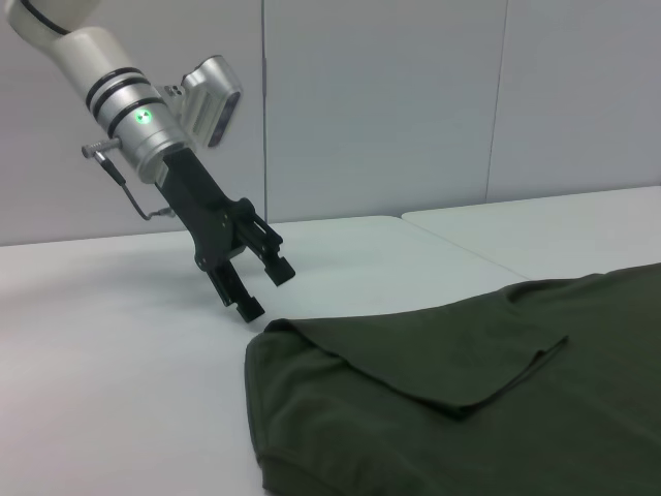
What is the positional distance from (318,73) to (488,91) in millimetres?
304

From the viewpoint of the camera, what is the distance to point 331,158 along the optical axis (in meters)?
0.951

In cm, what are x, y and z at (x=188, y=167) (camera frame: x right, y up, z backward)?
(-13.3, 7.3, -56.6)

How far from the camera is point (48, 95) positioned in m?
0.753

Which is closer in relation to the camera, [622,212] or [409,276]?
[409,276]

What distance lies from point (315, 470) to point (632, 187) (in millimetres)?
1071

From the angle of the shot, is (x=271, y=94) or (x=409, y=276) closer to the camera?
(x=409, y=276)

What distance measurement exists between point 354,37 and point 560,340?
0.558 meters

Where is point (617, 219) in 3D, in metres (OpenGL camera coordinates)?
(0.439, 0.047, -0.987)

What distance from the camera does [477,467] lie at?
37.9 cm

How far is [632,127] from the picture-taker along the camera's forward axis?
3.880ft

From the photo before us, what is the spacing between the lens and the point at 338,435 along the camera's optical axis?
398 mm

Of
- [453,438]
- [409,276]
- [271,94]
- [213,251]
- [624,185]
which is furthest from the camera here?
[624,185]

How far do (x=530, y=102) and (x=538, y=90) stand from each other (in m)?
0.025

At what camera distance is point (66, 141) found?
77.7 centimetres

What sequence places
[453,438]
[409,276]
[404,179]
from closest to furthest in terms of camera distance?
[453,438] → [409,276] → [404,179]

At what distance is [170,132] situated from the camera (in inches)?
22.39

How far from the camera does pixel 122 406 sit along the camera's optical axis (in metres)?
0.452

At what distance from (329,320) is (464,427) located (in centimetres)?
18.5

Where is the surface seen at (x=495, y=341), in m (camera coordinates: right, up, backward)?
(0.135, -0.079, -0.535)

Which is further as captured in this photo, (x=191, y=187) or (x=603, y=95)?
(x=603, y=95)

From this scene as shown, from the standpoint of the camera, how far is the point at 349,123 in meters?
0.948

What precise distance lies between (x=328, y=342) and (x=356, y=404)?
9.5 centimetres
